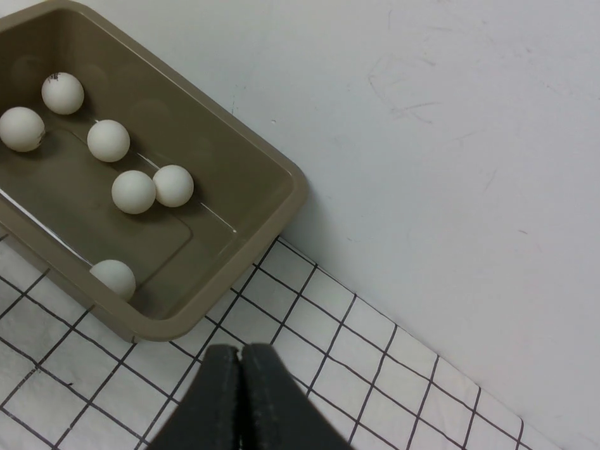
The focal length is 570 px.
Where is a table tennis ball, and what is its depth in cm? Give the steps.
Location: (134, 187)
Edge pixels: (111, 192), (155, 192)
Span in pixels = 155 - 111 = 44 px
Real span: about 3.9 cm
Distance from the camera = focal length * real span / span in pixels = 570 * 3.9 / 44 = 50.5 cm
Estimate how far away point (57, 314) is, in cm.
46.1
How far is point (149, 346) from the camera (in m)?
0.471
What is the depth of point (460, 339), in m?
0.535
